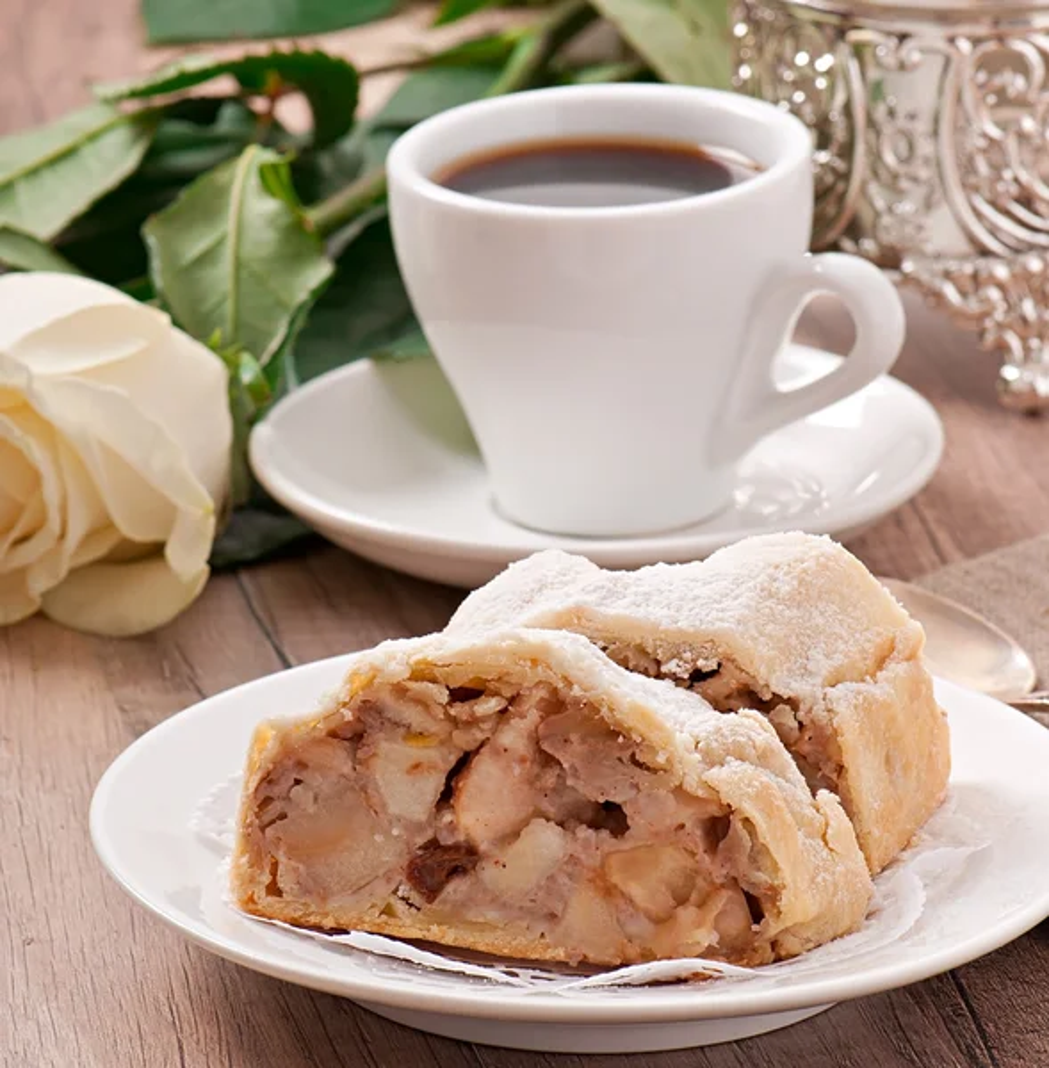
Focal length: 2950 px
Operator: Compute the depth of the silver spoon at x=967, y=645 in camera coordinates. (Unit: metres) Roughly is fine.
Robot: approximately 0.52 metres
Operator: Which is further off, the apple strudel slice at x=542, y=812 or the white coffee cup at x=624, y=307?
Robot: the white coffee cup
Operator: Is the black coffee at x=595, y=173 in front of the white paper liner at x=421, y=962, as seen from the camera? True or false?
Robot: false
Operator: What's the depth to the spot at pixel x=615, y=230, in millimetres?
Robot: approximately 530 millimetres
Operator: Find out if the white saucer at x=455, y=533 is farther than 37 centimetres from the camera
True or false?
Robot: true
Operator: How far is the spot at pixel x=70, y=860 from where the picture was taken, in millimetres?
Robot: approximately 478 millimetres
